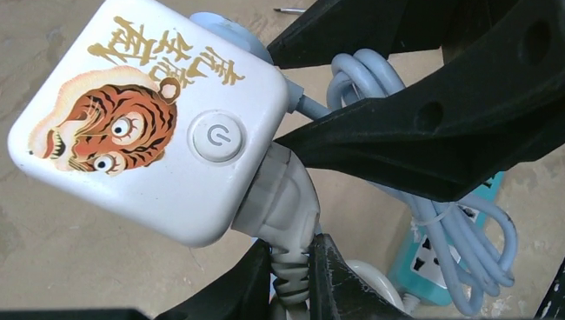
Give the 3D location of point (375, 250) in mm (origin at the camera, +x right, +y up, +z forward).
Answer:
(83, -80, 323)

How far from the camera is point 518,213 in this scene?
32.2 cm

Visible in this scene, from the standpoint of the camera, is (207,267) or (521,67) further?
(207,267)

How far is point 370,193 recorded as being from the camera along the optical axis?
1.123 feet

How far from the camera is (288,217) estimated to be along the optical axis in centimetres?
12.8

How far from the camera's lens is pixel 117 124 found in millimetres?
97

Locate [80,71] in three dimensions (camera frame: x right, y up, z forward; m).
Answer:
(-0.050, 0.022, 0.099)

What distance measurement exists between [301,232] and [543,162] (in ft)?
1.059

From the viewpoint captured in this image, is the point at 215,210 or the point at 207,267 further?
the point at 207,267

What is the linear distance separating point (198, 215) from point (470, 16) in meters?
0.116

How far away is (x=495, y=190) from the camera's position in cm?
30.9

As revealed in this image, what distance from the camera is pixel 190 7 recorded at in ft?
1.441

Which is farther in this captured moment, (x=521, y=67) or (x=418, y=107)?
(x=418, y=107)

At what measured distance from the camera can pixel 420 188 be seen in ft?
0.471

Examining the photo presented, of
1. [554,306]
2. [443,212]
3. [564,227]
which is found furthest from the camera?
[564,227]

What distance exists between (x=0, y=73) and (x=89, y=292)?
261 millimetres

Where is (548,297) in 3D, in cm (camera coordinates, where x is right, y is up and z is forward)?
(22.8, -11.8, 29.3)

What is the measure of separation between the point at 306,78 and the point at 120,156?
0.315 m

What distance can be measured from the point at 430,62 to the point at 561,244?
218 millimetres

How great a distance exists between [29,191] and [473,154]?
39.6cm

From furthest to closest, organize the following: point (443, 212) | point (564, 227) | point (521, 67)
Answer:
point (564, 227) → point (443, 212) → point (521, 67)

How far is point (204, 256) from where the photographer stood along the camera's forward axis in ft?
1.102

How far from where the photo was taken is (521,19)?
2.74 inches
